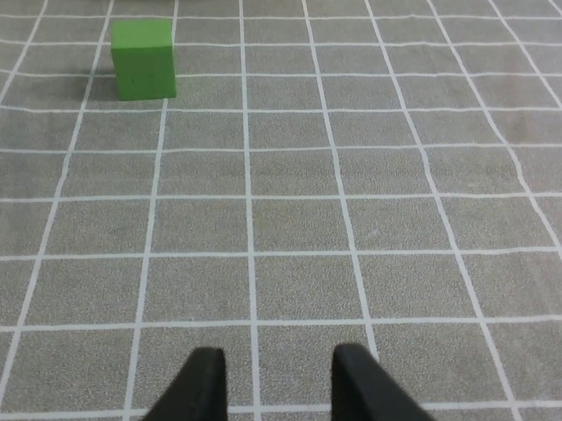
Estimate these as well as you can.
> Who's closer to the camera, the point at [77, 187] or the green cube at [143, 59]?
point at [77, 187]
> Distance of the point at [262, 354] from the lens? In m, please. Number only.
0.251
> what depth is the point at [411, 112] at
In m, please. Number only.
0.392
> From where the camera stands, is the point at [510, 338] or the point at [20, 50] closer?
point at [510, 338]
